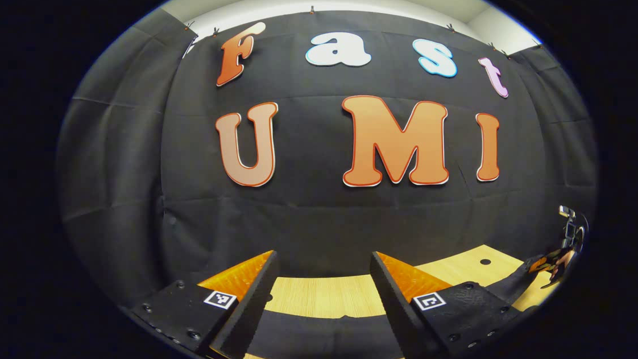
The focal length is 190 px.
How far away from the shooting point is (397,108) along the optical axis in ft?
1.80

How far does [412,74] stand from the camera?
0.54m

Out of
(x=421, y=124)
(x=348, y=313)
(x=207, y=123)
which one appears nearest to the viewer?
(x=348, y=313)

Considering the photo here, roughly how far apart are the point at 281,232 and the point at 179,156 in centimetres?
55.5

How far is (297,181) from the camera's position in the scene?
0.60 m

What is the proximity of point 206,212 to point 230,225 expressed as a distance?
127 millimetres

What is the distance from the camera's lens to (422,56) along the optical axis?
1.757 feet

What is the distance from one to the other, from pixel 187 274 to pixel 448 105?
4.690 ft

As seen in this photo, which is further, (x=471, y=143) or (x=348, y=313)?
(x=471, y=143)

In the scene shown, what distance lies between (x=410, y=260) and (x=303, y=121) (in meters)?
0.71

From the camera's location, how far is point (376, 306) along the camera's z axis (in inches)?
16.28

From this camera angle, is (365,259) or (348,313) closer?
(348,313)

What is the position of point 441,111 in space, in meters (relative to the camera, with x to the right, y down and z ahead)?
(0.467, -0.294, 0.537)

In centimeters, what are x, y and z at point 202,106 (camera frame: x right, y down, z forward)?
(-53.4, -37.3, 63.9)

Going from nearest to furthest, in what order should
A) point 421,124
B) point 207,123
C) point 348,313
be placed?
point 348,313 → point 421,124 → point 207,123

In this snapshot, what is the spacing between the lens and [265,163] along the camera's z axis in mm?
613

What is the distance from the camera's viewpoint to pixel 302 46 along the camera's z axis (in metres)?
0.57

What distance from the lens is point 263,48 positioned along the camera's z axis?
581mm

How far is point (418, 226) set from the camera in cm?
55.6

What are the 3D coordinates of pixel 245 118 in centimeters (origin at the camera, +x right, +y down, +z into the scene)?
(-28.2, -26.5, 62.3)

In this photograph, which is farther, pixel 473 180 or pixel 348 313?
pixel 473 180

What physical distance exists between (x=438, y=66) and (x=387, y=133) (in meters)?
0.51

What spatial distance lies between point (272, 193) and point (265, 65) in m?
0.59
